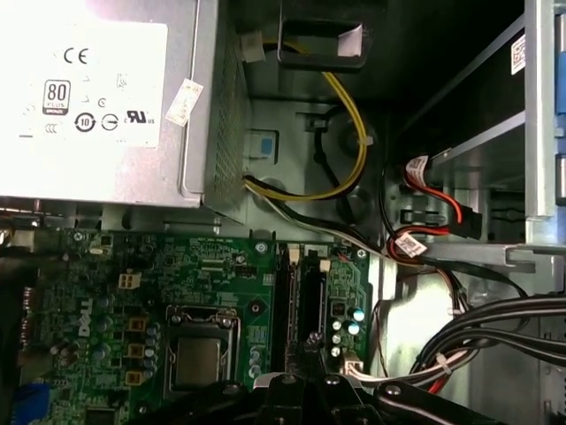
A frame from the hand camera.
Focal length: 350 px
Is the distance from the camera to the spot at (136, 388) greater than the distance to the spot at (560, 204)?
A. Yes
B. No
A.
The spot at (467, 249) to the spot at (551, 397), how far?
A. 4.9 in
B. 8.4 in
B.
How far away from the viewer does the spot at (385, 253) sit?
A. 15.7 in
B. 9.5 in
B.
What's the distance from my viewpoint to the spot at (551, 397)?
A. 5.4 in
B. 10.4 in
B.
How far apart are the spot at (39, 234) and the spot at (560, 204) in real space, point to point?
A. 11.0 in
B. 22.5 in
A.
